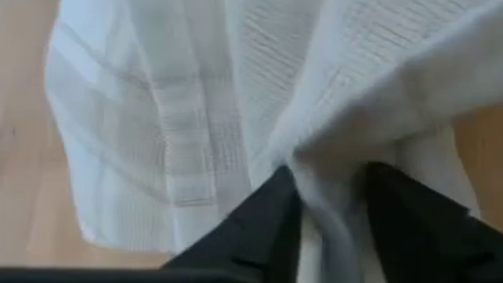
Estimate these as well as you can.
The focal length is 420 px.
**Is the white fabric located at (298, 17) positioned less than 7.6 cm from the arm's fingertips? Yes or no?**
yes

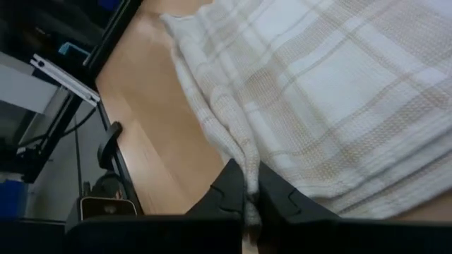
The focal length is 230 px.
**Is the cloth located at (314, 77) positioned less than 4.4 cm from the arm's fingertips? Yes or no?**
no

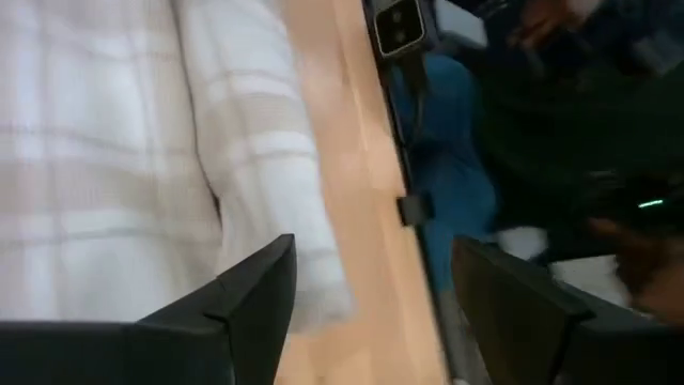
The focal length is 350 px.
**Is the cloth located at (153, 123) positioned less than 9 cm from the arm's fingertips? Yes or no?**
no

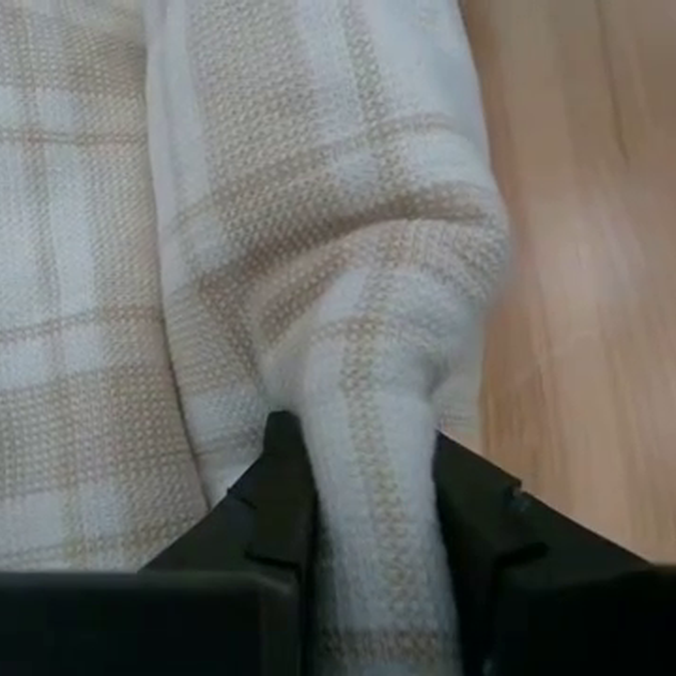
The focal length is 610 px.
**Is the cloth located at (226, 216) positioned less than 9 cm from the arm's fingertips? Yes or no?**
yes

